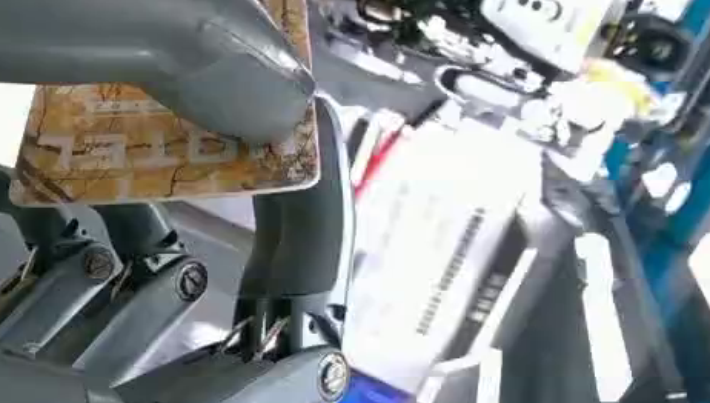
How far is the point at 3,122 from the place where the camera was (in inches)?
22.49

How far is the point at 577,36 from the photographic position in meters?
1.994

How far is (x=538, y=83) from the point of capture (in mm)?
2154

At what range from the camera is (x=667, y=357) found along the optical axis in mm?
3379

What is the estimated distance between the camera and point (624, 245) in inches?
179.30
